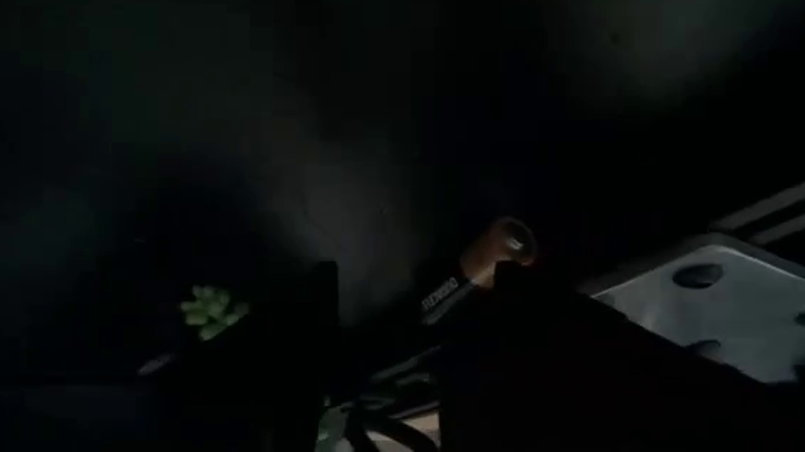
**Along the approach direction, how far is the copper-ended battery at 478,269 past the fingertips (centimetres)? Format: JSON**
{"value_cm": 1.8}

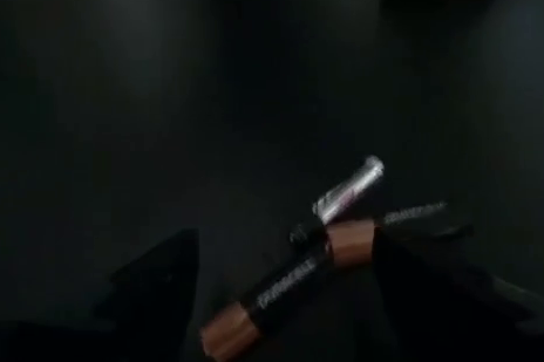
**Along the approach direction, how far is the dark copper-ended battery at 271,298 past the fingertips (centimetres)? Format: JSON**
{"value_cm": 0.5}

